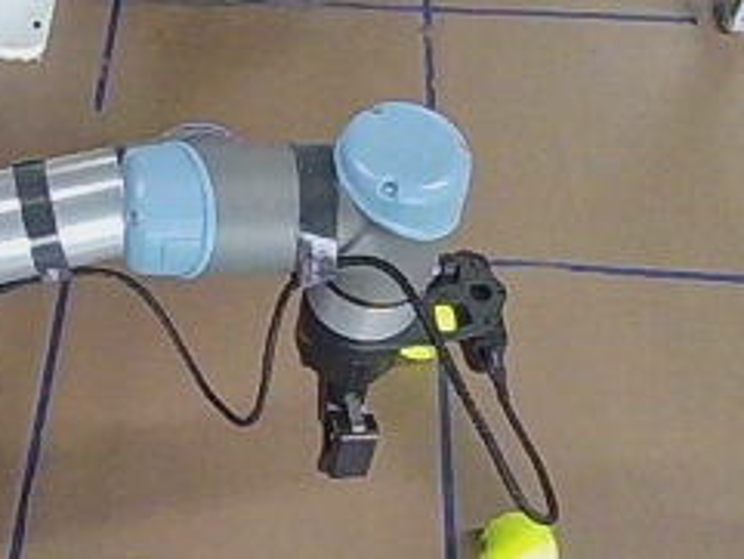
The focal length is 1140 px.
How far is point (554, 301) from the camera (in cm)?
120.6
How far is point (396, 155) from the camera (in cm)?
61.7
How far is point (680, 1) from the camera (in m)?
1.468
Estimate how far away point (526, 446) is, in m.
1.109
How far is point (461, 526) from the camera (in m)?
1.056
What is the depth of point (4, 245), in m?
0.740
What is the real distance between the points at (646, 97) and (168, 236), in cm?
94.3
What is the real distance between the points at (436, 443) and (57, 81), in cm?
63.6
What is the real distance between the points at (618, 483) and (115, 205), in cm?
61.2
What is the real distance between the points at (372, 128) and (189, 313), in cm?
59.0
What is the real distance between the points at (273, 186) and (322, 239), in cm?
4.0
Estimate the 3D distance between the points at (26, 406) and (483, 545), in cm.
45.7
